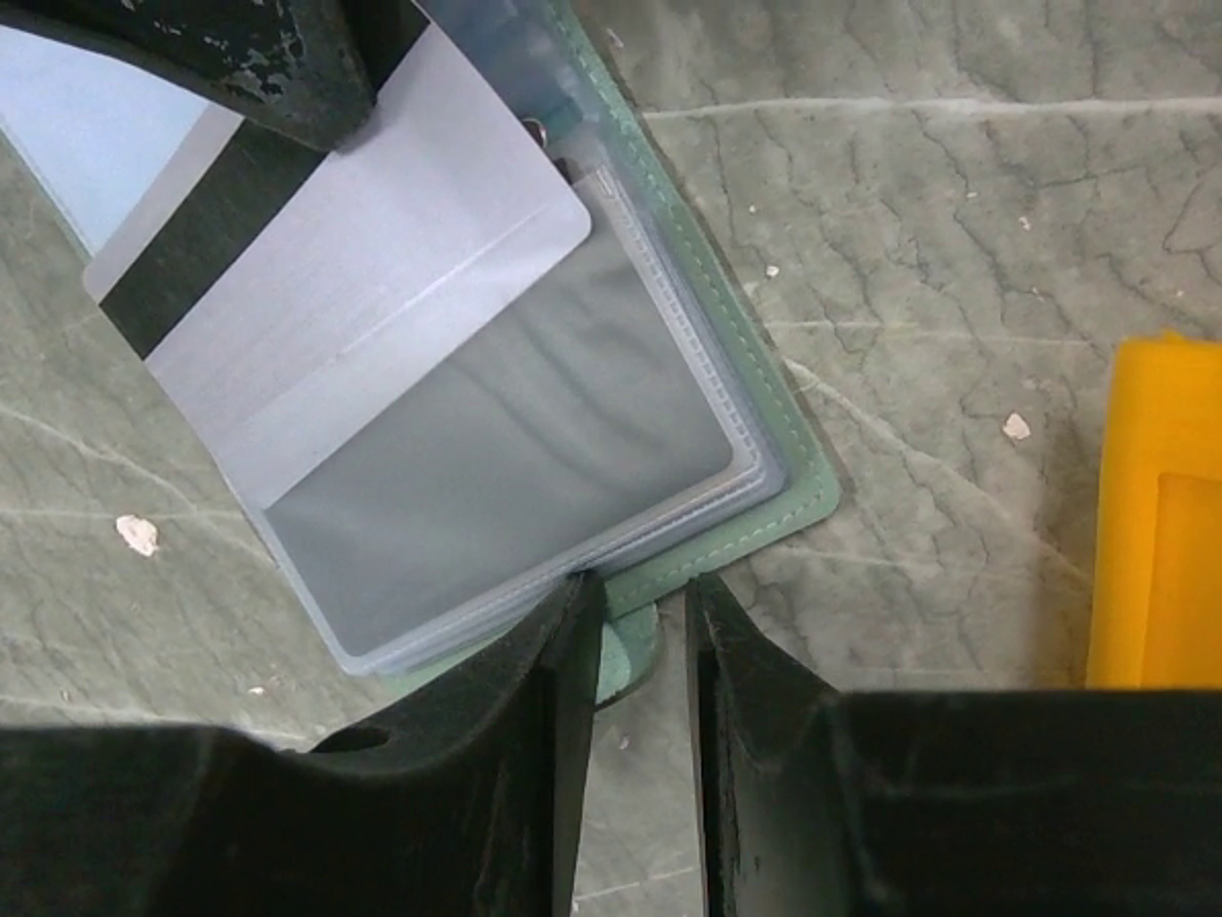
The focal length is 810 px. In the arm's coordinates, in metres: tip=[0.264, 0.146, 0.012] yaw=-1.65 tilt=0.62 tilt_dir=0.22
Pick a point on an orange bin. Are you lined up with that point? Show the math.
Orange bin: pixel (1204, 501)
Where the gripper would land if lowered straight down: (654, 577)
Offset right in the picture ≈ 0.075 m
Offset up in the picture ≈ 0.030 m
Picture right, in the arm's axes = (cos(yaw), sin(yaw)) = (cos(-1.65), sin(-1.65)) = (-0.079, -0.997)
Picture up, in the arm's axes = (-sin(yaw), cos(yaw)) = (0.997, -0.079)
Move = offset right * picture right + offset up * picture up = 0.075 * (-0.079, -0.997) + 0.030 * (0.997, -0.079) = (0.024, -0.077) m
New position = tip + move = (0.264, 0.146) + (0.024, -0.077) = (0.288, 0.069) m
Length of the move = sqrt(0.024^2 + (-0.077)^2) = 0.081 m
Lined up (within 0.02 m)? 0.081 >= 0.02, so no
